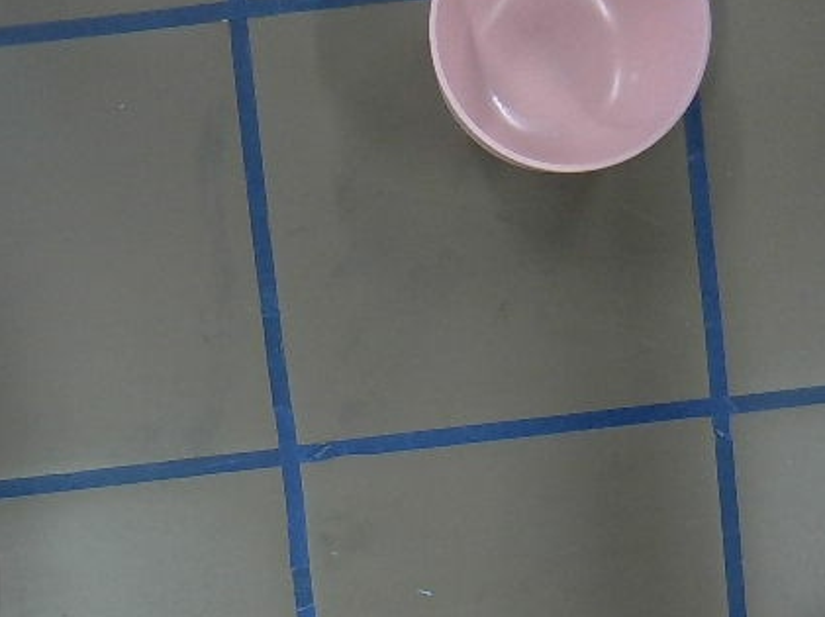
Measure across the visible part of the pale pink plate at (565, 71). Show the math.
Physical span ~ 12.9 cm
Edge pixels: (437, 73), (702, 73)
Span in the image = 702 - 437 = 265 px
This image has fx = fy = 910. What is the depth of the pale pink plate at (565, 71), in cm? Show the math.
Distance from the camera = focal length * physical span / span in the image = 910 * 12.9 / 265 = 44.3 cm
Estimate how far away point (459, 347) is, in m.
0.493
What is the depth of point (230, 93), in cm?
48.4
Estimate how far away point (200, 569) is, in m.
0.495
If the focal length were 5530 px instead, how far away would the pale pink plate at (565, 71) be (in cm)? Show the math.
Distance from the camera = focal length * physical span / span in the image = 5530 * 12.9 / 265 = 269.2 cm
